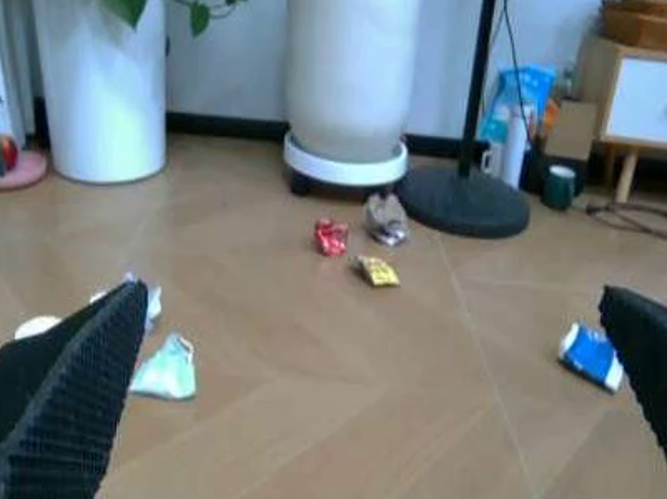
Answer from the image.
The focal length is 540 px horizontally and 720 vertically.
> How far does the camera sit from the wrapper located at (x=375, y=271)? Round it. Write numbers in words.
One hundred twenty-seven centimetres.
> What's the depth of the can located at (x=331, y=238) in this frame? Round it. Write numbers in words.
One hundred thirty-seven centimetres.
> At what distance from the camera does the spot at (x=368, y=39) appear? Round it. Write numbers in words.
One hundred forty-nine centimetres.
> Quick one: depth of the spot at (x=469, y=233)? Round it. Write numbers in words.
One hundred fifty-four centimetres.
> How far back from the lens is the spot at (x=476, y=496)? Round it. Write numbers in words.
Seventy-nine centimetres.
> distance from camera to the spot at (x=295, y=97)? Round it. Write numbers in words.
One hundred sixty-one centimetres.
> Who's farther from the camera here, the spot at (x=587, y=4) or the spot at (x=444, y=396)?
The spot at (x=587, y=4).
